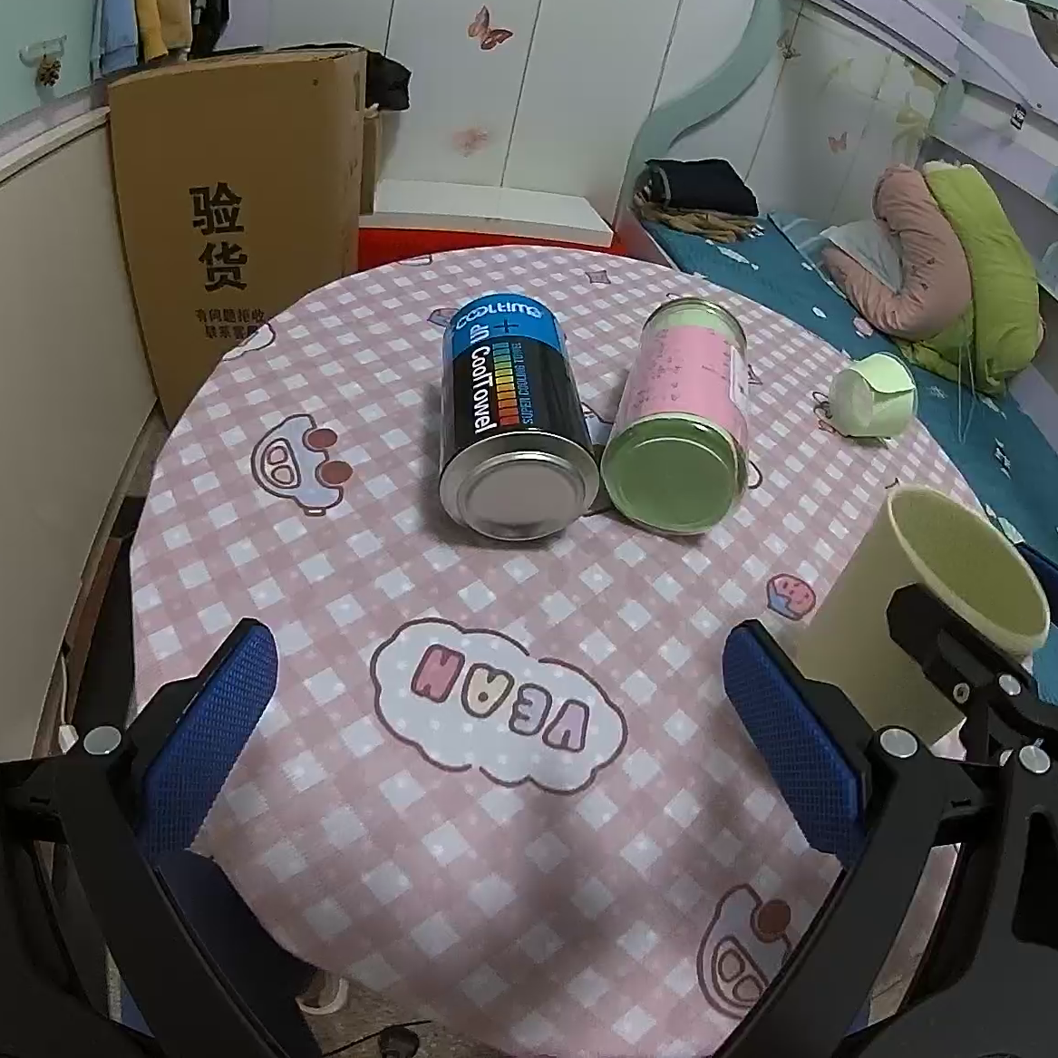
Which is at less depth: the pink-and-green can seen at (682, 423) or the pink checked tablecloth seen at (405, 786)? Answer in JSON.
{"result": "pink checked tablecloth"}
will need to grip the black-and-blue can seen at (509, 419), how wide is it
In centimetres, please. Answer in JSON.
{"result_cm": 5.9}
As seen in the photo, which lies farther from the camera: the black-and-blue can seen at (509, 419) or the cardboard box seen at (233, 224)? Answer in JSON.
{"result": "cardboard box"}
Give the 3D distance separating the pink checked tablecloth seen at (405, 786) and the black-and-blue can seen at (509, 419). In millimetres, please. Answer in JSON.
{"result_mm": 140}
